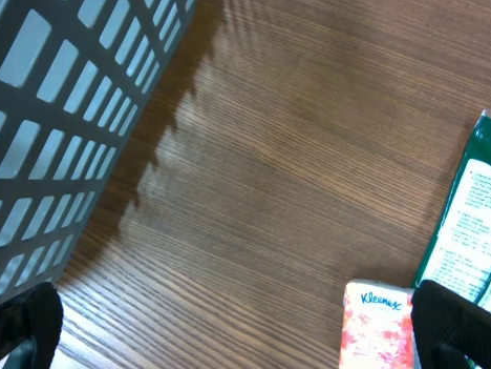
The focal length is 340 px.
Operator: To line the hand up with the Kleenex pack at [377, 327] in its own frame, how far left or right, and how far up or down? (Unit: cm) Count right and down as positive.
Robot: 10.7, 14.4
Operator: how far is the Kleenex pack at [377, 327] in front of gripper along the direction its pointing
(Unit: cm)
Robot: 11.4
